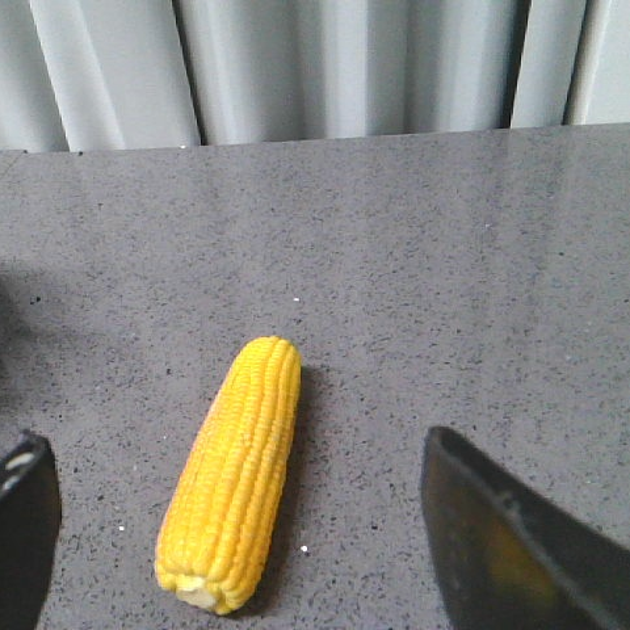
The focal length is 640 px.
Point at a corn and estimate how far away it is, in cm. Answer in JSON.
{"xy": [213, 541], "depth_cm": 28.0}
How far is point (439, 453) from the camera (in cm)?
10.3
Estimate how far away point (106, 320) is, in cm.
47.8
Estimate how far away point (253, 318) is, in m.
0.46
